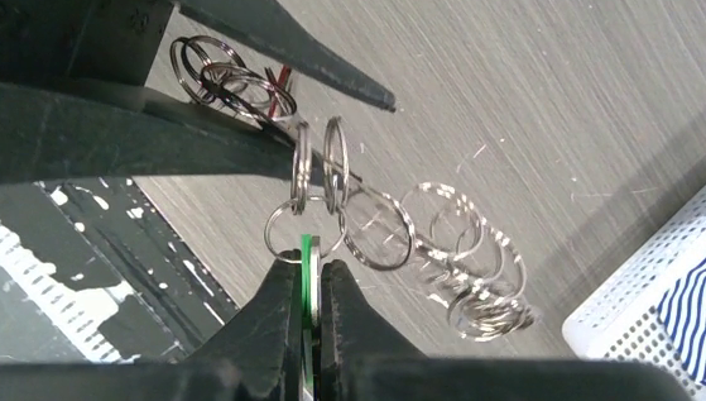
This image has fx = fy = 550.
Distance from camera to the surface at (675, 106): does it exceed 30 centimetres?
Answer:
yes
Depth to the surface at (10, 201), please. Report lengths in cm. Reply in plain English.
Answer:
From the viewpoint of this photo, the surface at (10, 201) is 43.6 centimetres away.
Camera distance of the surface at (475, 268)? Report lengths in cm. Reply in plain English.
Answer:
From the lens, the surface at (475, 268) is about 53.8 centimetres away.
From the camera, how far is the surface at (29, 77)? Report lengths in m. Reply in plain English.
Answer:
The camera is separated from the surface at (29, 77) by 0.116 metres.
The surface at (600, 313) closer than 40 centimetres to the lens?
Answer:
no
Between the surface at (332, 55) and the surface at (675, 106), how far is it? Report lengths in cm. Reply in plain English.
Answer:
The distance from the surface at (675, 106) to the surface at (332, 55) is 53.0 centimetres.
